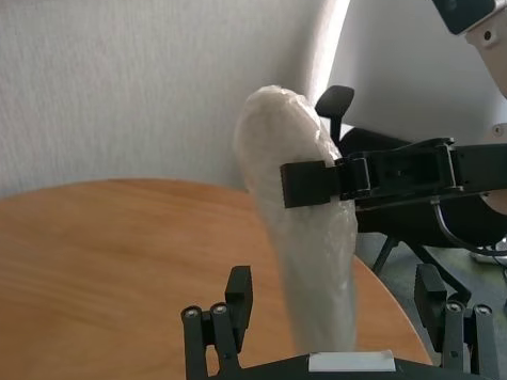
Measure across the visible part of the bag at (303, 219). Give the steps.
Actual size ~ 4.2 cm
Opposite edges: (267, 231), (353, 204)
Size in pixels = sqrt((353 - 267)**2 + (231 - 204)**2) = 90 px
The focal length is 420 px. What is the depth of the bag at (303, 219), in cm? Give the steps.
Depth = focal length * actual size / size in pixels = 420 * 4.2 / 90 = 19.6 cm
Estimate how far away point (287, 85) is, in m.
1.203
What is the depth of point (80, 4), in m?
0.540
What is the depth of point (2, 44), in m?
0.469
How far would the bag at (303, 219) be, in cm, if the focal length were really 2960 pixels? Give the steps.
Depth = focal length * actual size / size in pixels = 2960 * 4.2 / 90 = 138.1 cm
